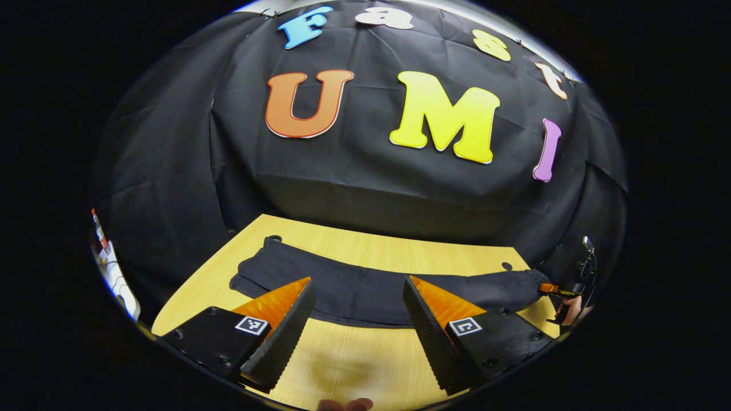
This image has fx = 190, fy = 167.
<question>how far between the spot at (x=270, y=95) and the spot at (x=402, y=91)
Give it in millimetres. No need to be exact.</question>
<answer>about 454 mm</answer>
<question>how far between the spot at (x=436, y=248) and the spot at (x=284, y=127)
Give it in millimetres. No need to be exact.</question>
<answer>about 704 mm</answer>
<question>how far between the spot at (x=274, y=170) and the spot at (x=449, y=236)
Give it in millimetres. No need to be exact.</question>
<answer>about 678 mm</answer>
<question>How far is the spot at (x=487, y=273) from me, looking through this camera in millimetres? No need to be exact.</question>
<answer>about 433 mm</answer>
